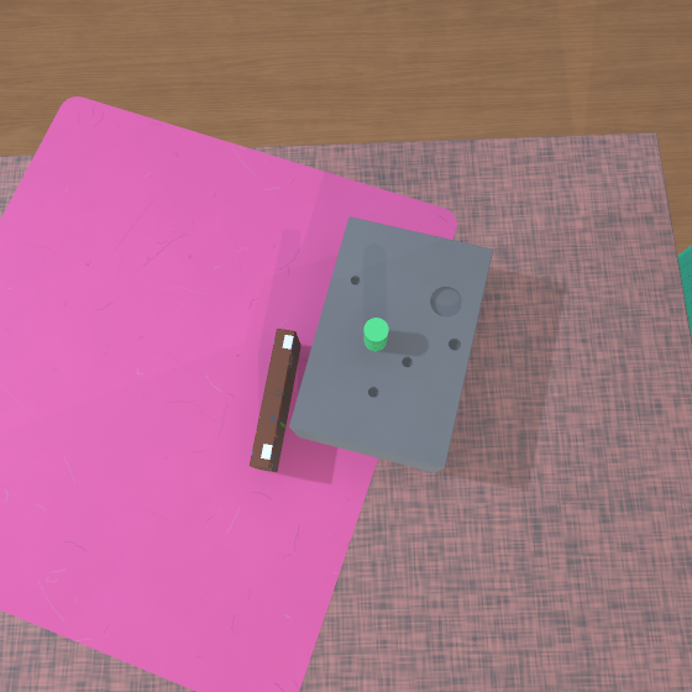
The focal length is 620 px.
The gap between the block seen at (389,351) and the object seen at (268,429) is 1 centimeter.
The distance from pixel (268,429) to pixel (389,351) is 10 centimeters.
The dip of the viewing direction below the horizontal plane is 75°.
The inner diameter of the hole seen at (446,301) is 2 centimeters.
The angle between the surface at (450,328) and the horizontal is 0°.
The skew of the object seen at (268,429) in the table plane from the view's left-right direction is 81°.
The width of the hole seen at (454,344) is 1 centimeter.
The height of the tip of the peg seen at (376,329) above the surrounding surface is 3 centimeters.
